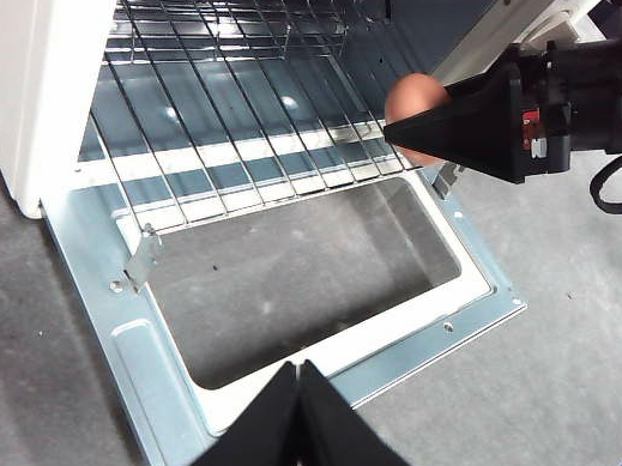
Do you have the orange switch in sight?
No.
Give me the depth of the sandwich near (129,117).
No sandwich in view.
